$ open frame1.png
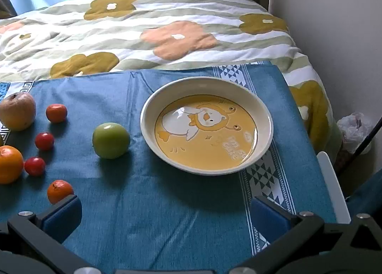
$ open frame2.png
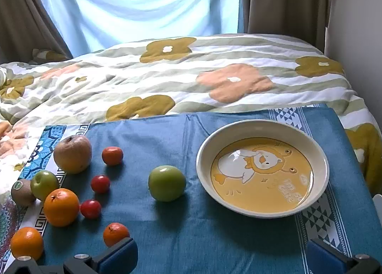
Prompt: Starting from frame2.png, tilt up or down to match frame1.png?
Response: Down

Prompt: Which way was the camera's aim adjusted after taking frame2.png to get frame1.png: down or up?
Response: Down

